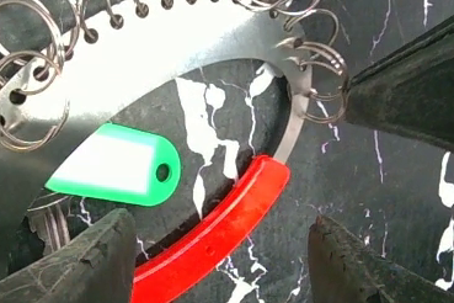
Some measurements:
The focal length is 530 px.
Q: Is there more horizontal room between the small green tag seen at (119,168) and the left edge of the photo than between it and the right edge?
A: No
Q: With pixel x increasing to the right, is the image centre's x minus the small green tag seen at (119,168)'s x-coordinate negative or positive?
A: Positive
